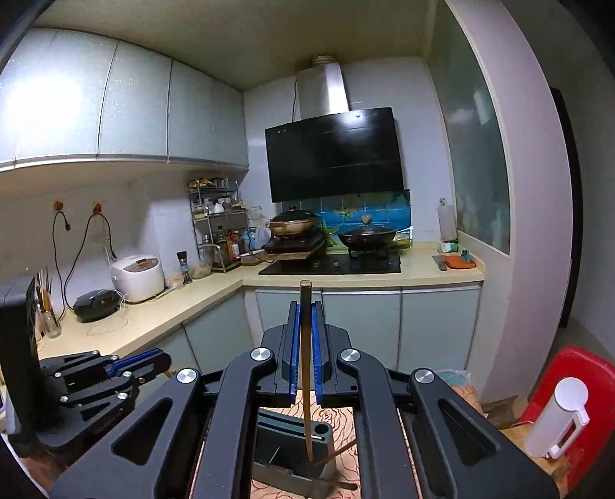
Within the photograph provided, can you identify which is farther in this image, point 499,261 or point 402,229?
point 402,229

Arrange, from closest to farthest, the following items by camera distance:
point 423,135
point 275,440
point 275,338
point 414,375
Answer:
point 414,375
point 275,338
point 275,440
point 423,135

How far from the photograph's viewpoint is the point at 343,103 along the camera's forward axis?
1273 millimetres

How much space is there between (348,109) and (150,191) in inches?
49.94

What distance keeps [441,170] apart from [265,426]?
1541 millimetres

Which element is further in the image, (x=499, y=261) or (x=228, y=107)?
(x=228, y=107)

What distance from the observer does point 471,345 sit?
2.908 feet

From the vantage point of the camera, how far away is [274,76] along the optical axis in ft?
4.611

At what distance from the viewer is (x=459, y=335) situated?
900 mm

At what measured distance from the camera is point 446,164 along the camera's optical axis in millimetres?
1228

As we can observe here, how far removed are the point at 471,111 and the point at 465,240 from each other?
0.684 m

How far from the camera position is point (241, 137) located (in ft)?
5.227

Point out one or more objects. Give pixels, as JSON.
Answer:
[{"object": "long chopstick", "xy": [306, 368]}]

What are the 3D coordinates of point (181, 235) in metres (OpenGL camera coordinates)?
(-0.753, 0.100, -1.292)

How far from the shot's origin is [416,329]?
38.12 inches

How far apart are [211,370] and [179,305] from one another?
0.345m

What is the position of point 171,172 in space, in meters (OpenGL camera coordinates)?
(-0.802, 0.472, -1.198)

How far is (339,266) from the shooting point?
4.024 feet
